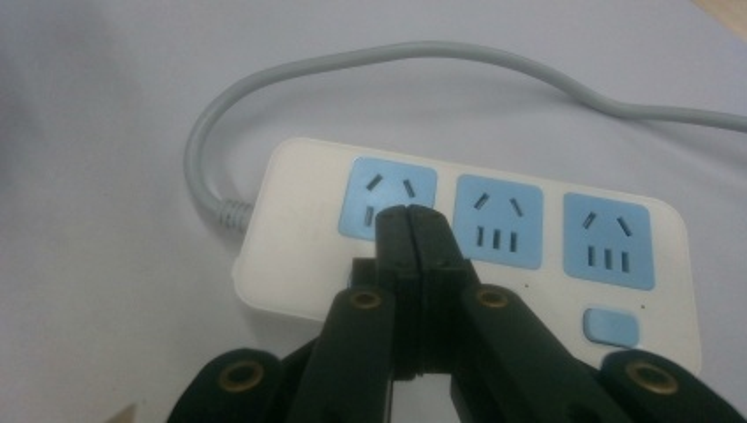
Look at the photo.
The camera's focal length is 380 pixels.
The real-world width of the blue switch is close to 1 centimetre.
In real life, the blue switch is about 2 centimetres long.
From the viewpoint of this photo, the strip is 14 centimetres away.
